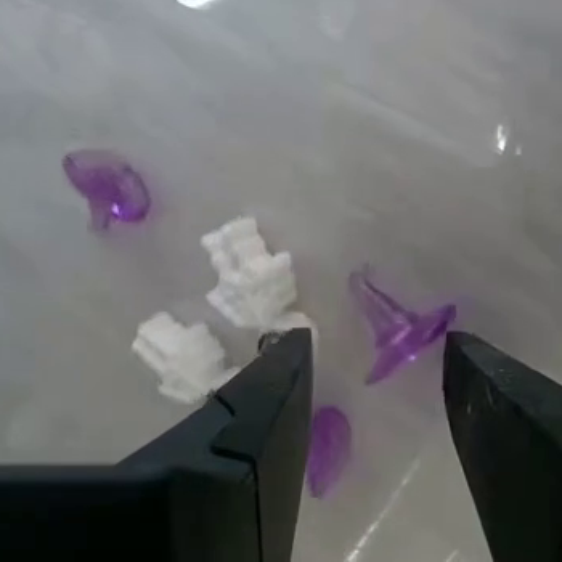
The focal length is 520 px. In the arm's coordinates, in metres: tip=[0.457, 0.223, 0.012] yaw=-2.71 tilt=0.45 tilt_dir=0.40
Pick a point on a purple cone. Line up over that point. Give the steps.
Purple cone: at (405, 329)
Where the gripper would land: (398, 349)
Error right in the picture ≈ 0.001 m
Error up in the picture ≈ 0.005 m
Picture right, in the arm's axes = (cos(yaw), sin(yaw)) = (cos(-2.71), sin(-2.71)) = (-0.908, -0.418)
Picture up, in the arm's axes = (-sin(yaw), cos(yaw)) = (0.418, -0.908)
Move = error right × picture right + error up × picture up = 0.001 × (-0.908, -0.418) + 0.005 × (0.418, -0.908) = (0.001, -0.005) m
Goal = tip + move = (0.457, 0.223) + (0.001, -0.005) = (0.458, 0.218) m
Distance to move = √(0.001² + (-0.005)²) = 0.005 m
Lined up to begin with (within 0.02 m)? 0.005 < 0.02, so yes
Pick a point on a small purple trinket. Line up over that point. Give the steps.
Small purple trinket: at (103, 175)
Where the gripper would land: (398, 349)
Error right in the picture ≈ -0.079 m
Error up in the picture ≈ 0.032 m
Picture right, in the arm's axes = (cos(yaw), sin(yaw)) = (cos(-2.71), sin(-2.71)) = (-0.908, -0.418)
Picture up, in the arm's axes = (-sin(yaw), cos(yaw)) = (0.418, -0.908)
Move = error right × picture right + error up × picture up = -0.079 × (-0.908, -0.418) + 0.032 × (0.418, -0.908) = (0.085, 0.004) m
Goal = tip + move = (0.457, 0.223) + (0.085, 0.004) = (0.542, 0.227) m
Distance to move = √(0.085² + 0.004²) = 0.085 m
Lined up to begin with (within 0.02 m)? 0.085 ≥ 0.02, so no
